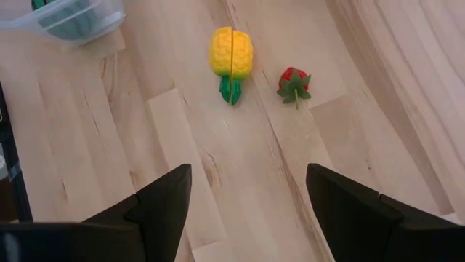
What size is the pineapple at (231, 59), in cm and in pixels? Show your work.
Actual size ≈ 8.0 cm
Opposite edges: (231, 28), (231, 104)
Apparent size = 104 − 28 = 76 px
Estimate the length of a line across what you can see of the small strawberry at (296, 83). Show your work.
Actual size ≈ 3.5 cm
Opposite edges: (289, 102), (302, 71)
Apparent size = √((302 − 289)² + (102 − 71)²) = 34 px
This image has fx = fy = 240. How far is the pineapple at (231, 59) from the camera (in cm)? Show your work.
Distance from the camera = focal length × actual size ÷ apparent size = 240 × 8.0 ÷ 76 = 25.3 cm
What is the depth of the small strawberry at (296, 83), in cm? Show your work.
Distance from the camera = focal length × actual size ÷ apparent size = 240 × 3.5 ÷ 34 = 24.7 cm
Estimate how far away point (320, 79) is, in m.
0.270
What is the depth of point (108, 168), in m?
0.297
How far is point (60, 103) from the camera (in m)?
0.317
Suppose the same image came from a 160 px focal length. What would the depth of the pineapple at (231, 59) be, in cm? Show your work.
Distance from the camera = focal length × actual size ÷ apparent size = 160 × 8.0 ÷ 76 = 16.8 cm
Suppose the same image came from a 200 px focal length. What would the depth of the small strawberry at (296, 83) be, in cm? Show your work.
Distance from the camera = focal length × actual size ÷ apparent size = 200 × 3.5 ÷ 34 = 20.6 cm
